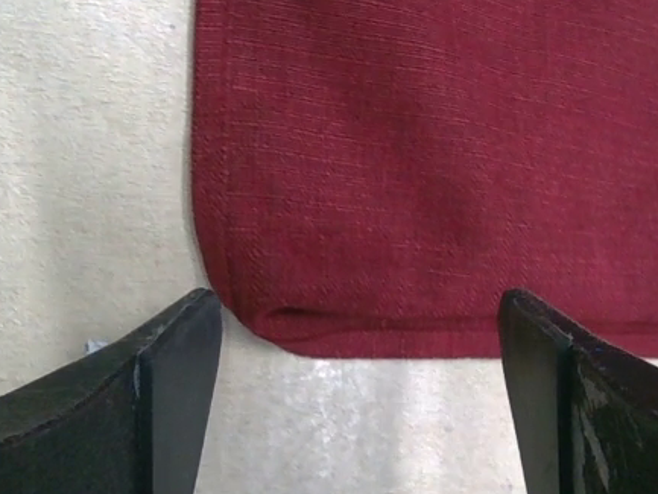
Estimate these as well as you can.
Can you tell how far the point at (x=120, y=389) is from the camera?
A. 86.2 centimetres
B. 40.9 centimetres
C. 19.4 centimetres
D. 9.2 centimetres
D
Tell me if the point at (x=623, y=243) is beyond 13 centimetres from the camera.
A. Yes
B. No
A
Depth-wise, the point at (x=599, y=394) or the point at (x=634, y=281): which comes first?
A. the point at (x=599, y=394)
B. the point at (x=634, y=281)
A
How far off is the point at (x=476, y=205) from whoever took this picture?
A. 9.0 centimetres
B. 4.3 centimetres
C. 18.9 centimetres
C
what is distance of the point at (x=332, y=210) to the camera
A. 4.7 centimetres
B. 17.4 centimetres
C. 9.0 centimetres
B
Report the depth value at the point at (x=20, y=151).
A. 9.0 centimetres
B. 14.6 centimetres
B
